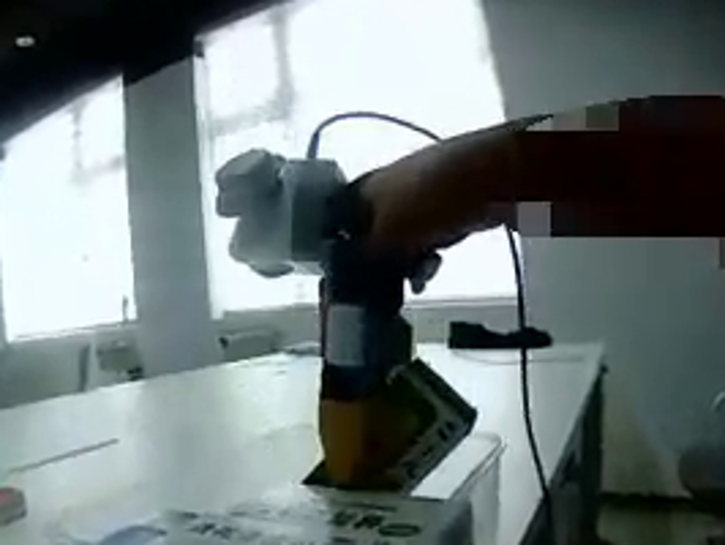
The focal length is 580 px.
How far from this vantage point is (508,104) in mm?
2533

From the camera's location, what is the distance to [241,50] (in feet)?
10.37

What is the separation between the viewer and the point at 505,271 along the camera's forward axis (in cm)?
255.8

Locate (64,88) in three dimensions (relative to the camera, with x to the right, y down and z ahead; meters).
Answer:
(-2.083, -1.462, 3.694)

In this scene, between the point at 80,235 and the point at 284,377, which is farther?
the point at 80,235

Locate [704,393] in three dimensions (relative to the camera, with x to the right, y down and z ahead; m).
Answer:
(1.475, 0.420, 2.120)

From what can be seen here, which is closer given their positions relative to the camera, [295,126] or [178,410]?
[178,410]

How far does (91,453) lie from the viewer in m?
0.64

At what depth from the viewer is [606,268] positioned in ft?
7.68

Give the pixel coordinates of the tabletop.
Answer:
(156,453)

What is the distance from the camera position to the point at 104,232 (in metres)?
3.59

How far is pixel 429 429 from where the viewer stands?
1.007 feet

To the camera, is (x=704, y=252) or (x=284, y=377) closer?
(x=284, y=377)

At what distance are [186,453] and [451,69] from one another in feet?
8.05

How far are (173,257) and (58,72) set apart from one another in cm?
179.5

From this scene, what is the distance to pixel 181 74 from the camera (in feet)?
10.70

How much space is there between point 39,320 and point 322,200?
14.137 ft

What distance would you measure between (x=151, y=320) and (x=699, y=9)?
342.9cm
